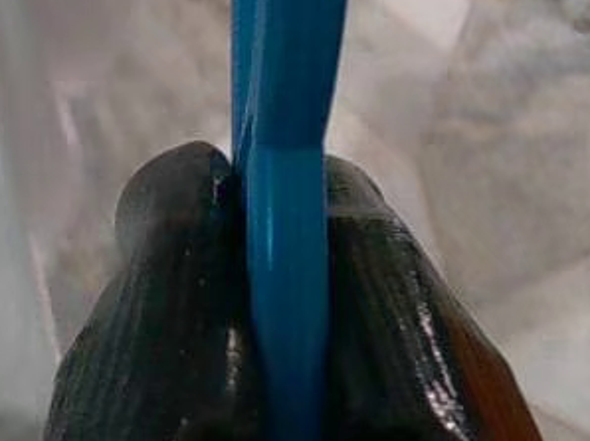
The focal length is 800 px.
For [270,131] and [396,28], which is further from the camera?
[396,28]

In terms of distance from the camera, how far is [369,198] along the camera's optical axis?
78 mm

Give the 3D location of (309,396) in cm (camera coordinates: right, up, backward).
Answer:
(0.1, -1.3, -6.3)

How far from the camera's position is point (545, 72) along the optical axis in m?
0.865

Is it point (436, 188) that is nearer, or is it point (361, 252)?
point (361, 252)

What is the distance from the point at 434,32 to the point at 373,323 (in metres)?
0.852

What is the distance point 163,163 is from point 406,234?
29 mm

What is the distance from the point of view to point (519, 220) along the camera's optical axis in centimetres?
80.9

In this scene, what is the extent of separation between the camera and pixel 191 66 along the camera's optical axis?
2.783 feet

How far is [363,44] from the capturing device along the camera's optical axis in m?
0.867

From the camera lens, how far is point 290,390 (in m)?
0.063

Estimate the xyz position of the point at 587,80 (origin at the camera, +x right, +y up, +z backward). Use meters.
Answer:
(0.299, 0.147, -0.865)

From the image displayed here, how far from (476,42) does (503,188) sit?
16.8 centimetres

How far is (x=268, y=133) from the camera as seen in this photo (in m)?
0.064

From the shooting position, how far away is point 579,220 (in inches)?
31.97

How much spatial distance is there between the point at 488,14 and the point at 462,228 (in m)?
0.250

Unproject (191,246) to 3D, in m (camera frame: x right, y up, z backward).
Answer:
(-0.009, -0.002, -0.071)

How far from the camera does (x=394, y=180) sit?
81.6cm

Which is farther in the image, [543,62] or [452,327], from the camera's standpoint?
[543,62]
